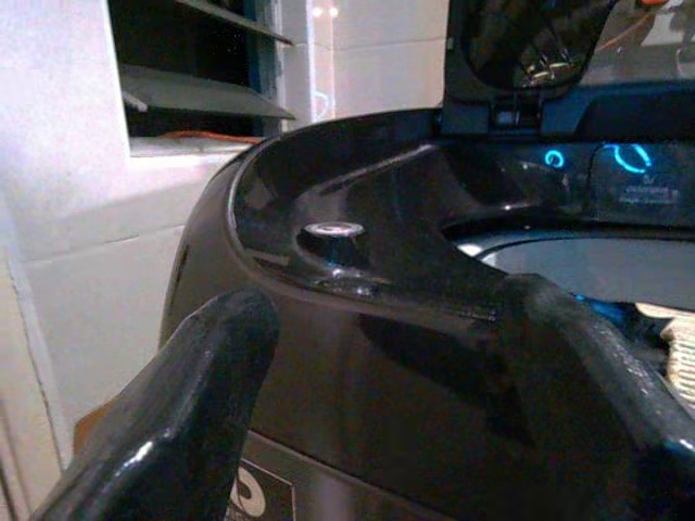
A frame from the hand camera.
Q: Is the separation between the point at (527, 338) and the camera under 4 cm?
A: No.
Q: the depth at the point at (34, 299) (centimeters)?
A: 47.4
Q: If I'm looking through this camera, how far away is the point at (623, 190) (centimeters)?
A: 47.3
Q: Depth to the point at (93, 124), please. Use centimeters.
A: 51.7
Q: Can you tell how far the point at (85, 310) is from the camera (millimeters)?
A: 519
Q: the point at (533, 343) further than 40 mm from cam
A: Yes.
